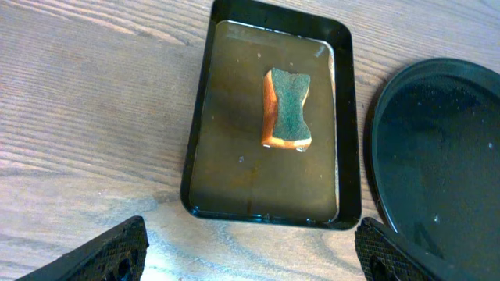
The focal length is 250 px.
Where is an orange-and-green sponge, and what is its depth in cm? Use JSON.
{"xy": [287, 109], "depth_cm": 28.8}
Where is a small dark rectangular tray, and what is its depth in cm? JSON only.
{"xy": [199, 140], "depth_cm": 28.5}
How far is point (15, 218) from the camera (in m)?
0.23
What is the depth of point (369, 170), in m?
0.32
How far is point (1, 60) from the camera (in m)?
0.27
